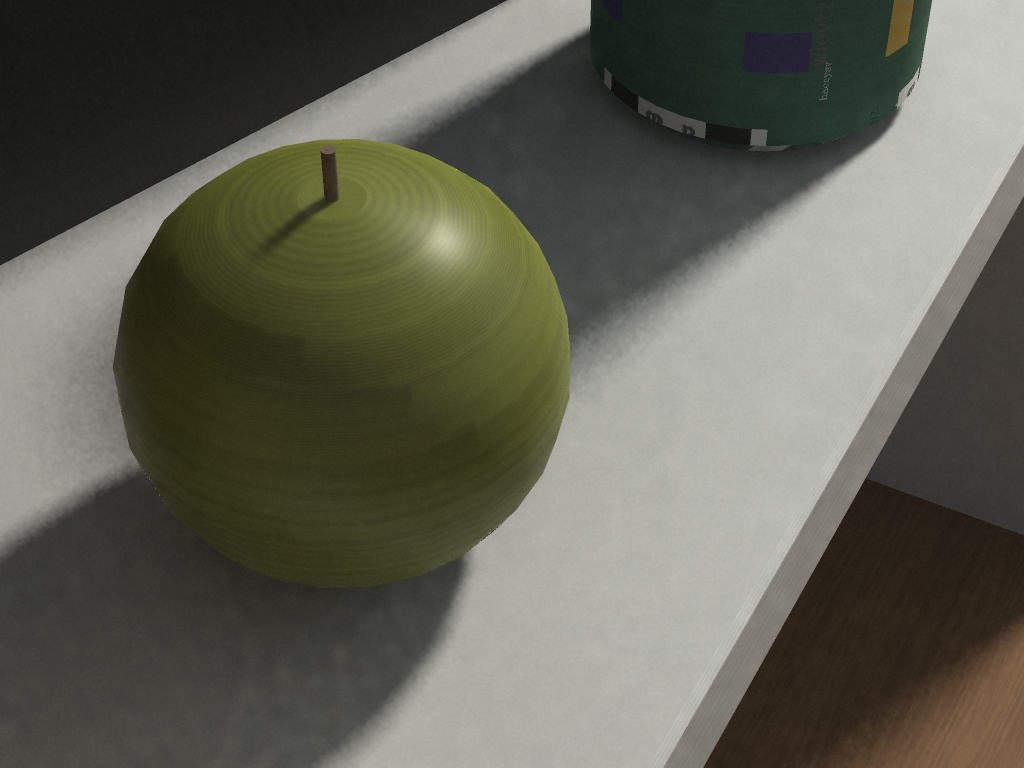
The z-distance from the camera to pixel (106, 323) is 43cm.
Pixel (547, 362) lies at roughly 35cm from the camera.
The estimated depth of pixel (133, 312) from the camera is 35cm.
In camera coordinates, pixel (242, 494) has a depth of 33cm.
Of pixel (314, 136) and pixel (539, 282), the more remote from the camera is pixel (314, 136).
The depth of pixel (253, 51) is 47cm.
